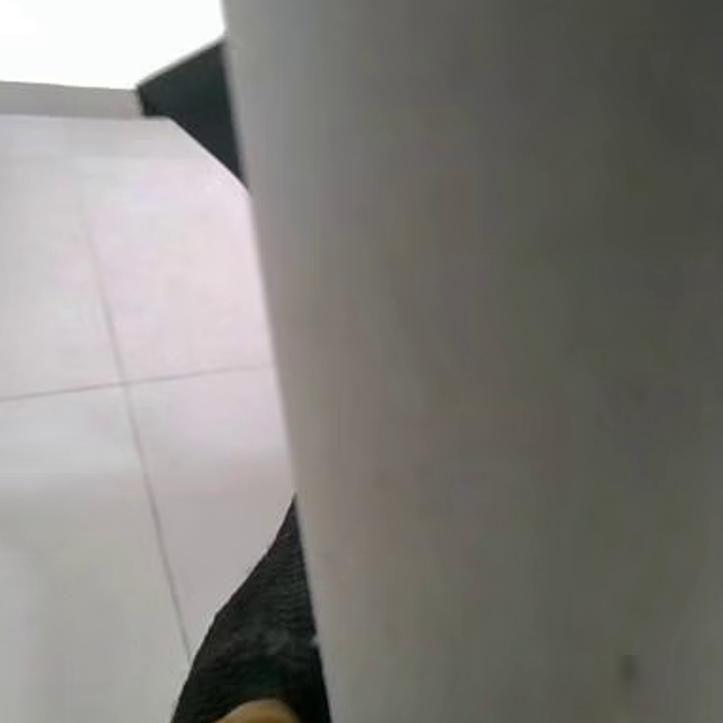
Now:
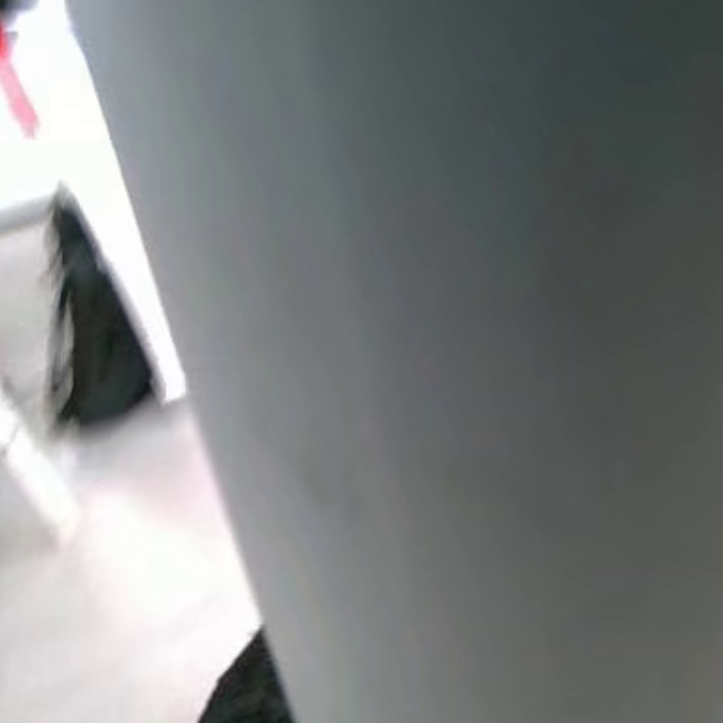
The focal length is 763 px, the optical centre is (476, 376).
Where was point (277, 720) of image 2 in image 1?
on the gripper
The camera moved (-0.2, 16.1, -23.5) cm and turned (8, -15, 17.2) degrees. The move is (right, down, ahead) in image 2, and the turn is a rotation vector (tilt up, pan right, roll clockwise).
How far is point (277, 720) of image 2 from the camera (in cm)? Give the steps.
In image 1: it moves with the camera, so can't triangulate
Depth by eye ≈ 7.0 cm
